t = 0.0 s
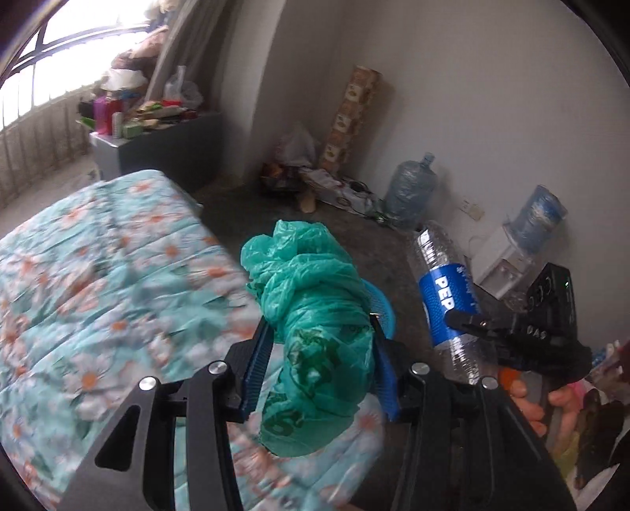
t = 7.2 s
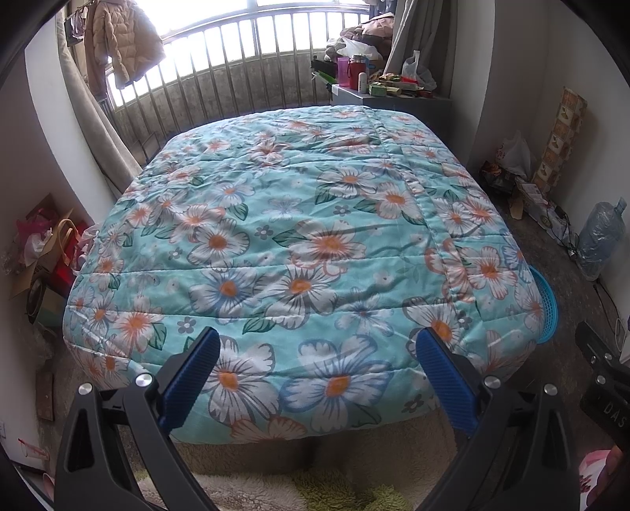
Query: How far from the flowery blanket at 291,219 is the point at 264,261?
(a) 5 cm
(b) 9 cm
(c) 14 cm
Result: a
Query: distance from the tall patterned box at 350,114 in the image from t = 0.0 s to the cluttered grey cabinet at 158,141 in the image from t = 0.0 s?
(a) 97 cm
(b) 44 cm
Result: a
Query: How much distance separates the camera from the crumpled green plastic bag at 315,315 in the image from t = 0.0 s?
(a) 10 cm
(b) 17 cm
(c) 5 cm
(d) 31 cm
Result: a
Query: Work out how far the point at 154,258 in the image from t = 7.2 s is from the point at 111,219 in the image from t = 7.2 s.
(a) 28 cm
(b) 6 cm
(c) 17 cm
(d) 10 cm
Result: c
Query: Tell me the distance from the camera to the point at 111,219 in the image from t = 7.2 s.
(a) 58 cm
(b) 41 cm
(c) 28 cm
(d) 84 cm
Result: c
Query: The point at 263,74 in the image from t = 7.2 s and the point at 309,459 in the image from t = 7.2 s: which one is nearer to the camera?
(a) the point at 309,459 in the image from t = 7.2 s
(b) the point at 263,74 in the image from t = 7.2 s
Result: a
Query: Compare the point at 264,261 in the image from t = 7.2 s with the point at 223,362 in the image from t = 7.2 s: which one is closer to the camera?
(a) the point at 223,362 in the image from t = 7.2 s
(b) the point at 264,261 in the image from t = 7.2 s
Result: a
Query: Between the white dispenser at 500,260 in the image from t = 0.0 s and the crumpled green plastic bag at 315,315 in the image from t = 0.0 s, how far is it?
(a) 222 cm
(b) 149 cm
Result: b
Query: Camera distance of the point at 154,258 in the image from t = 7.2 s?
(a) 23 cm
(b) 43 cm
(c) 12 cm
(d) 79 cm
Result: a
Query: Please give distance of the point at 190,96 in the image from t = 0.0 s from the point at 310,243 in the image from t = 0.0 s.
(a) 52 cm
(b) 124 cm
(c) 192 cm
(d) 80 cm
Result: b
